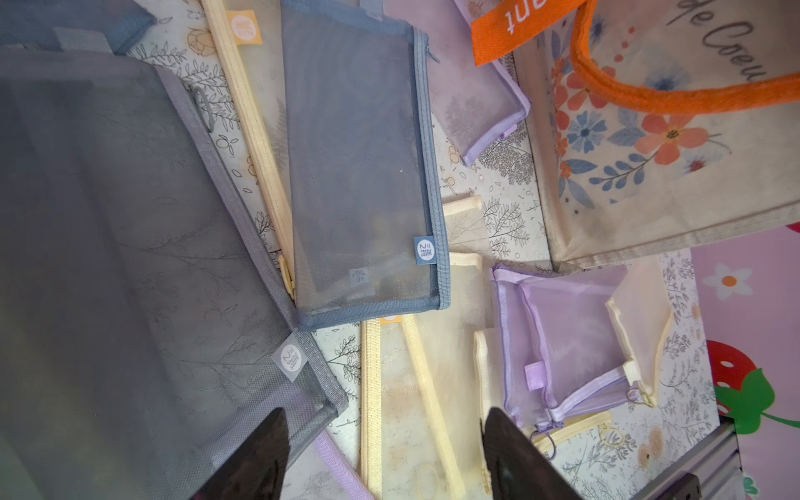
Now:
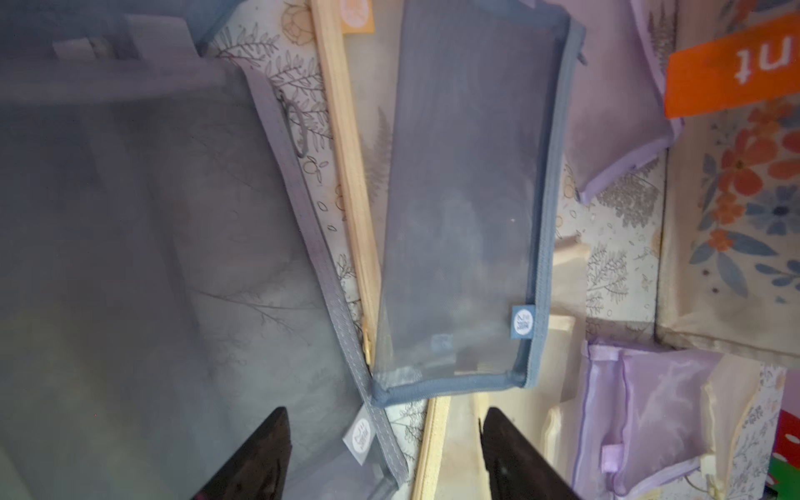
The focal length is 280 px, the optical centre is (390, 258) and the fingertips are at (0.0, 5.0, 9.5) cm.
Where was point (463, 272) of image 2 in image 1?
[367, 216]
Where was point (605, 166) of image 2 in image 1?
[478, 136]
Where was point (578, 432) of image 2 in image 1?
[501, 350]
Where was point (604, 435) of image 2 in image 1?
[526, 356]
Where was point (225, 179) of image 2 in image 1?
[146, 153]
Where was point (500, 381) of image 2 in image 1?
[419, 305]
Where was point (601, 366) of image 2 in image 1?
[505, 286]
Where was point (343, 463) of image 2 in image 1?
[283, 394]
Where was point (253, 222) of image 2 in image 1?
[174, 187]
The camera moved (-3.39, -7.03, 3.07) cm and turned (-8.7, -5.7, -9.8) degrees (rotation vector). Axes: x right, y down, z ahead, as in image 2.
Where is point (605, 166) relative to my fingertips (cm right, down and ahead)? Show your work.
In image 1: (478, 136)
Lens distortion: small
With the camera's turn undone = (478, 136) rotated by (8.7, 5.7, 9.8) degrees = (545, 97)
Disparity in y = 97 - 166 = -69 px
Pixels from centre = 97 - 258 = -161 px
Depth = (focal length * move down - pixels from centre * move ahead) / disparity = (280 * (-7.03) - (-161) * 3.07) / (-69) = (-1968.4 - (-494.27)) / (-69) = -1474.13 / (-69) = 21.4 cm
Right of the camera ≈ 16.4 cm
Down from the camera ≈ -6.7 cm
From the fingertips = (right, down, depth) - fingertips = (16.4, -6.7, 21.4) - (0.0, 5.0, 9.5) = (16.4, -11.7, 11.9) cm
Would the fingertips close on that exact spot? no
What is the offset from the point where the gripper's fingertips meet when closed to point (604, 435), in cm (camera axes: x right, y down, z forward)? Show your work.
In image 1: (526, 356)
Lens distortion: small
With the camera's turn undone = (526, 356) rotated by (8.7, 5.7, 9.8) degrees = (539, 338)
Disparity in y = 338 - 435 = -97 px
Pixels from centre = 338 - 258 = 80 px
Depth = (focal length * move down - pixels from centre * move ahead) / disparity = (280 * (-7.03) - 80 * 3.07) / (-97) = (-1968.4 - 245.6) / (-97) = -2214 / (-97) = 22.8 cm
Right of the camera ≈ 17.5 cm
Down from the camera ≈ 13.4 cm
From the fingertips = (right, down, depth) - fingertips = (17.5, 13.4, 22.8) - (0.0, 5.0, 9.5) = (17.5, 8.4, 13.3) cm
Would the fingertips close on that exact spot? no
